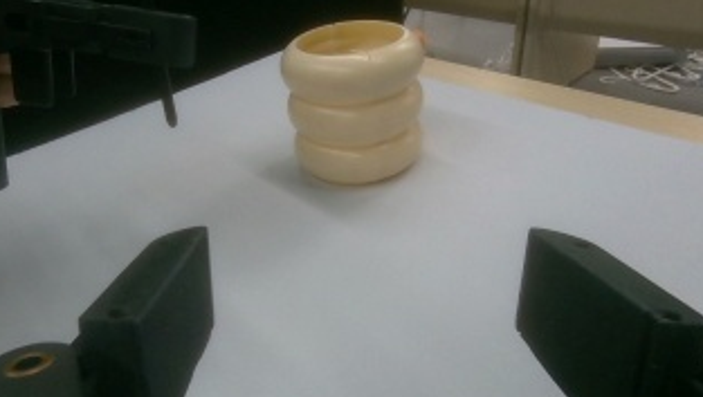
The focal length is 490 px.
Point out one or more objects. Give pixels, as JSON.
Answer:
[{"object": "rings", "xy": [355, 99]}]

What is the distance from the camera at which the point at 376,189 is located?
369mm

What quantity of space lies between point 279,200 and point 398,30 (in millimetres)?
158

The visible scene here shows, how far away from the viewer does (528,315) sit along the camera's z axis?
104mm

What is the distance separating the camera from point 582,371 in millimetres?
84

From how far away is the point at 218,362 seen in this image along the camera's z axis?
0.816 feet

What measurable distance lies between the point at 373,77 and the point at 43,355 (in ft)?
0.941

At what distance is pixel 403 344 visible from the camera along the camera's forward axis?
9.92 inches

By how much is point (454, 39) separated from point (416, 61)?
2256 mm

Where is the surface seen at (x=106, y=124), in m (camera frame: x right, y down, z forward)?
(-0.258, -0.078, 0.503)

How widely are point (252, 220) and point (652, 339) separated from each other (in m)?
0.301

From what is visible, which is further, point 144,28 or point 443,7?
point 443,7

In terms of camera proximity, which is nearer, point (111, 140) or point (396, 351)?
point (396, 351)

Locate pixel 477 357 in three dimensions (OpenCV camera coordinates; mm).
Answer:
(62, 79, 242)

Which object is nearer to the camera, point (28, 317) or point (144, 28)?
point (144, 28)

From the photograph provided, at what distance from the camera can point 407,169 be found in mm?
389

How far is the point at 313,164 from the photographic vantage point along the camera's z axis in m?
0.376

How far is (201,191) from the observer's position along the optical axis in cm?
38.4
